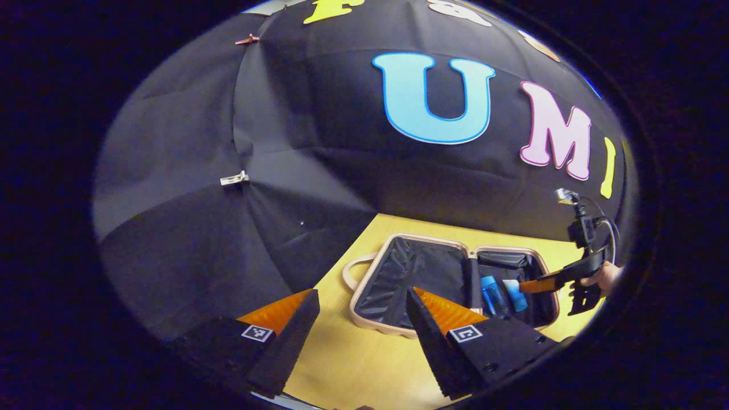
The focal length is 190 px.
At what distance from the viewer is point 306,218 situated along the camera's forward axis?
0.668 metres

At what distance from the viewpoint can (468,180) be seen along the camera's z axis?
18.64 inches

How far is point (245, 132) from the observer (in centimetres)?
43.2

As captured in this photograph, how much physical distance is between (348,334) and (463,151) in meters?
0.575

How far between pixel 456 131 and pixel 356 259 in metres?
0.464

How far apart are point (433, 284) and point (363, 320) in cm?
18.7

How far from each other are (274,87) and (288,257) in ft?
2.280

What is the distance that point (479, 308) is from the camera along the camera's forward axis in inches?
10.11

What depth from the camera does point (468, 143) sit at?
1.323ft

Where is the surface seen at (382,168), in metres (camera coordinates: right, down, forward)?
(0.058, -0.143, 0.558)

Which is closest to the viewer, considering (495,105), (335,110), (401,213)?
(495,105)

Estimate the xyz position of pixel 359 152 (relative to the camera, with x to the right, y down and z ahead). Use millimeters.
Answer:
(-14, -199, 547)

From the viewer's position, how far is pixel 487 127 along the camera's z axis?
35.4 centimetres

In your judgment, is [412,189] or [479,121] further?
[412,189]

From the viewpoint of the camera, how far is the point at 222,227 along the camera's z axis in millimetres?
413

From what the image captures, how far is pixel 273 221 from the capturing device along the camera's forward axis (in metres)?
0.577

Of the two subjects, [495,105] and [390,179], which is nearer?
[495,105]

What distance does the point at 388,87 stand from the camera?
1.246ft

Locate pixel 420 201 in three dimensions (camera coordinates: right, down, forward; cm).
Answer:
(18.9, -2.4, 58.7)

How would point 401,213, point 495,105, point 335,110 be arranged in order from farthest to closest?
1. point 401,213
2. point 335,110
3. point 495,105

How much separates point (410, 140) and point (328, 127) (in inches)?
10.35

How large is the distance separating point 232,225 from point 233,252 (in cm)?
9.9
